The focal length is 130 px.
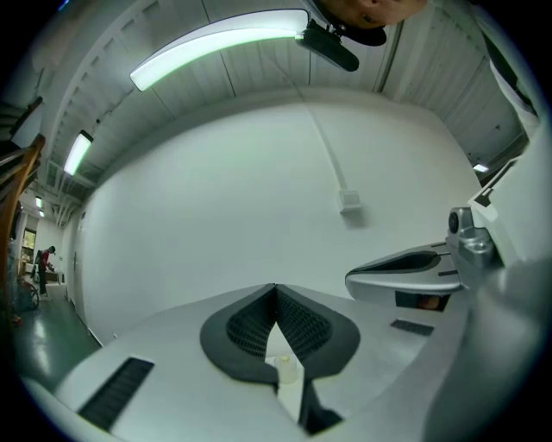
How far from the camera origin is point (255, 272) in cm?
48.8

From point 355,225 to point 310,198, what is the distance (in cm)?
22.5

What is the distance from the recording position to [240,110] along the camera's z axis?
84.2 centimetres

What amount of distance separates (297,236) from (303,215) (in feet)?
0.298

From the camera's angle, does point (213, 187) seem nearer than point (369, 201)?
No

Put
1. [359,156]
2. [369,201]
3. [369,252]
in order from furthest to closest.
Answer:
[359,156], [369,201], [369,252]

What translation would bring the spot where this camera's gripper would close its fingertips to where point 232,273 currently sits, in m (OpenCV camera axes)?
(-0.186, 0.160, 0.385)

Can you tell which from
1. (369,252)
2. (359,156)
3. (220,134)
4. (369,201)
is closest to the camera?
(369,252)

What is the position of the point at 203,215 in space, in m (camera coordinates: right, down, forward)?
(-0.356, -0.027, 0.586)

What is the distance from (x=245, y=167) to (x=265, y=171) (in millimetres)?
115

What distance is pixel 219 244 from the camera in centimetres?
53.6

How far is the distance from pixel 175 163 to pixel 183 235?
554 mm

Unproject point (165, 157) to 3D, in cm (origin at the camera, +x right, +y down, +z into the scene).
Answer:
(-86.9, -49.8, 77.8)

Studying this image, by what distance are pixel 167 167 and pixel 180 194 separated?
33.3 centimetres

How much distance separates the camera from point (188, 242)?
55.4 cm

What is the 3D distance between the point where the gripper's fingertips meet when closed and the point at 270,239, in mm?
412

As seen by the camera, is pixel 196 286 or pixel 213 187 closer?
pixel 196 286

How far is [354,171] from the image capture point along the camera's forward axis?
579 mm

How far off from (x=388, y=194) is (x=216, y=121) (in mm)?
1263

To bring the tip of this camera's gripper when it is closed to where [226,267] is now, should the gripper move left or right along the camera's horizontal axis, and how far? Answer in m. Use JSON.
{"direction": "left", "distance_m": 0.214}

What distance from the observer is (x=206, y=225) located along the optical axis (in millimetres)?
568

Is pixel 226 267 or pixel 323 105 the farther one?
pixel 323 105

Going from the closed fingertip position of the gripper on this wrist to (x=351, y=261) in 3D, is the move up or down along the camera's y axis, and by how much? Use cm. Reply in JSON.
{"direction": "down", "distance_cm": 10.7}

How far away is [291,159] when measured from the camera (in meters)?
0.629

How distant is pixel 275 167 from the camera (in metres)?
0.622

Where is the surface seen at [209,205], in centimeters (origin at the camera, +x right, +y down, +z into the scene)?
(-33.0, -7.4, 59.8)

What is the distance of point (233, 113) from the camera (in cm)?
83.4
